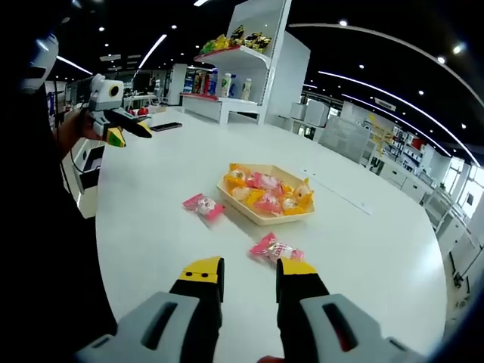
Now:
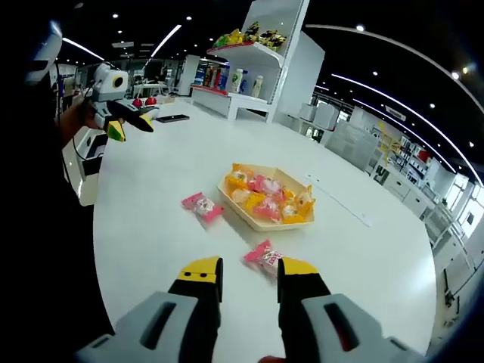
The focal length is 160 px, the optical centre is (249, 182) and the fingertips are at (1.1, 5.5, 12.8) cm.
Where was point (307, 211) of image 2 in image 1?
[307, 202]
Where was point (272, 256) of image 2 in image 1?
[278, 247]
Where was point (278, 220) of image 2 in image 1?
[279, 213]
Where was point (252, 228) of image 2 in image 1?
[255, 222]
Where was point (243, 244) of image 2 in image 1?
[247, 239]
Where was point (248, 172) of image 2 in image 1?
[245, 170]
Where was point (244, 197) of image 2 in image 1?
[245, 194]
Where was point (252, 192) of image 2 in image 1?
[252, 189]
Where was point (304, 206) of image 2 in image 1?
[303, 198]
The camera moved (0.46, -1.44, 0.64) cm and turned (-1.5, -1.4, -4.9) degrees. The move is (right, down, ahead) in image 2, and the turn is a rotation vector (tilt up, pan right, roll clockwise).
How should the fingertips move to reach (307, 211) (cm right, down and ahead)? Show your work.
In image 1: (307, 202)
Lens distortion: small
With the camera's turn undone = (307, 202) rotated by (1.5, 1.4, 4.9) degrees = (309, 203)
Disparity in y = 203 - 211 = -8 px, too small to triangulate
Depth by eye ≈ 30.5 cm
Right of the camera ≈ 11.8 cm
Down from the camera ≈ 6.0 cm
Offset = (right, down, depth) - fingertips = (11.8, 6.0, 30.5) - (1.1, 5.5, 12.8) = (10.7, 0.5, 17.7) cm
Would the fingertips close on that exact spot? no
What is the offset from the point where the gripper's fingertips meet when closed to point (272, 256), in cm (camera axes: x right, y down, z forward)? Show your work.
In image 1: (278, 247)
Lens distortion: too large to triangulate
Depth by eye ≈ 20.7 cm
Right of the camera ≈ 3.3 cm
Down from the camera ≈ 10.5 cm
Offset = (right, down, depth) - fingertips = (3.3, 10.5, 20.7) - (1.1, 5.5, 12.8) = (2.2, 5.0, 7.9) cm
Would the fingertips close on that exact spot? no
